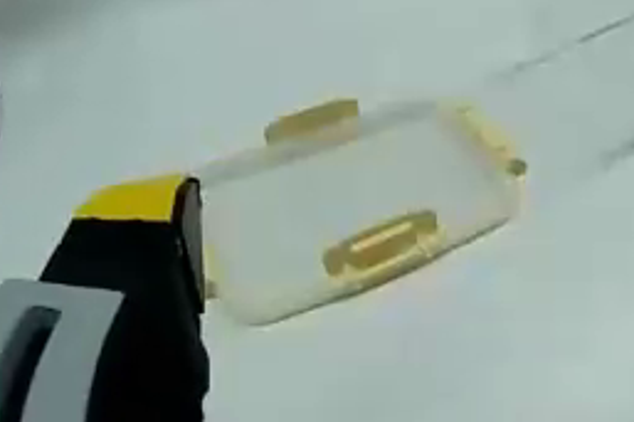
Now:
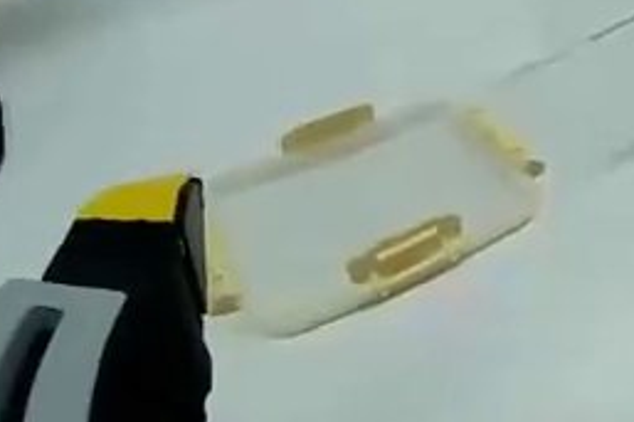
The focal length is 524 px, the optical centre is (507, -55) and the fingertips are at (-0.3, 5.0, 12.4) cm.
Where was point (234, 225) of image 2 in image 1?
[218, 214]
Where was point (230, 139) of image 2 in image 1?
[218, 130]
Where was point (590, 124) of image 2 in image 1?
[579, 124]
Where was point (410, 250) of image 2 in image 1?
[385, 243]
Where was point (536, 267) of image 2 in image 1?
[521, 264]
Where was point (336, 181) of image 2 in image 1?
[320, 173]
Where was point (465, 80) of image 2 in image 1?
[458, 75]
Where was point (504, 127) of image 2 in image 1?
[490, 126]
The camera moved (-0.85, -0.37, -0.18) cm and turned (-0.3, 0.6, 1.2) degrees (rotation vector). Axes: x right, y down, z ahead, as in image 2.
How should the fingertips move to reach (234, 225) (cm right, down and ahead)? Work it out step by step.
Same point in image 1: (218, 214)
Lens distortion: too large to triangulate
Depth by eye ≈ 22.6 cm
Right of the camera ≈ -14.8 cm
Down from the camera ≈ 15.2 cm
From the fingertips = (right, down, depth) - fingertips = (-14.8, 15.2, 22.6) - (-0.3, 5.0, 12.4) = (-14.5, 10.2, 10.2) cm
Would the fingertips close on that exact spot? no
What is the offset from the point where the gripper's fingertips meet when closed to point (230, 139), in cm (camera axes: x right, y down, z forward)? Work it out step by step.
Same point in image 1: (218, 130)
Lens distortion: too large to triangulate
Depth by eye ≈ 28.5 cm
Right of the camera ≈ -17.8 cm
Down from the camera ≈ 12.4 cm
From the fingertips = (right, down, depth) - fingertips = (-17.8, 12.4, 28.5) - (-0.3, 5.0, 12.4) = (-17.5, 7.4, 16.1) cm
Would the fingertips close on that exact spot? no
